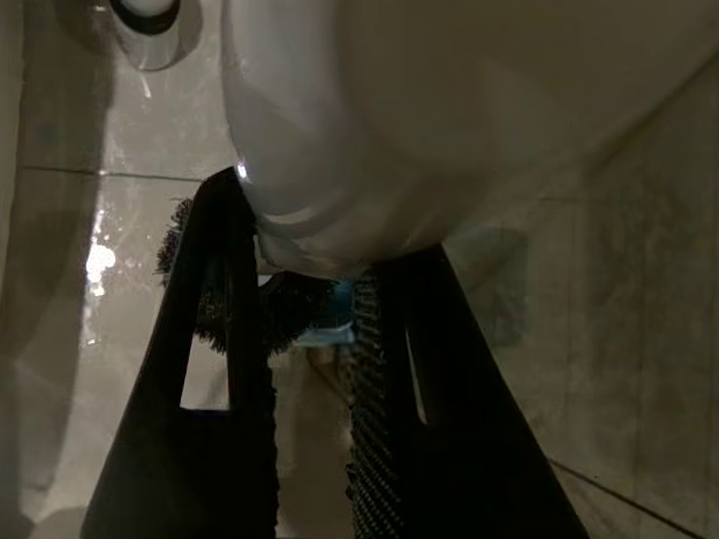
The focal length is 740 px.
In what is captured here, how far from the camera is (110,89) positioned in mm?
742

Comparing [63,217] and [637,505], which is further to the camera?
[637,505]

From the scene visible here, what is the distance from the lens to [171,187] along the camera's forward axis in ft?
2.475

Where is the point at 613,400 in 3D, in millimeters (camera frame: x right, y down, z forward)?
(265, 137, 864)

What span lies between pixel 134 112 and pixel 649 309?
0.597 metres

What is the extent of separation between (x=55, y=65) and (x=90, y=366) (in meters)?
0.318

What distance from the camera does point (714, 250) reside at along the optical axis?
89.9cm

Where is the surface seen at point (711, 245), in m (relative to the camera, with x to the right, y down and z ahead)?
(0.381, -0.029, 0.898)

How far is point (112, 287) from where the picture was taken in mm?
740

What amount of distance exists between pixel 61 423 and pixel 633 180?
0.667 metres

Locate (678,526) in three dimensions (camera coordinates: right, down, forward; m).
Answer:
(0.333, 0.273, 0.879)

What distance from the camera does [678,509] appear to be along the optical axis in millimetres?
880

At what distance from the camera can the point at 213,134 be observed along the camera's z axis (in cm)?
76.1

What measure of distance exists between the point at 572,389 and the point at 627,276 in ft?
0.453

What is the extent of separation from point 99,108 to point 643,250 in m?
0.610

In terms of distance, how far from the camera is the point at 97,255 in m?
0.737

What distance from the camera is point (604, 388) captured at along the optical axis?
0.861m

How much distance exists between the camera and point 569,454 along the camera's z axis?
850 millimetres

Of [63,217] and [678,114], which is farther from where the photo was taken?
[678,114]

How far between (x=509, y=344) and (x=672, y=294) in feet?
0.638
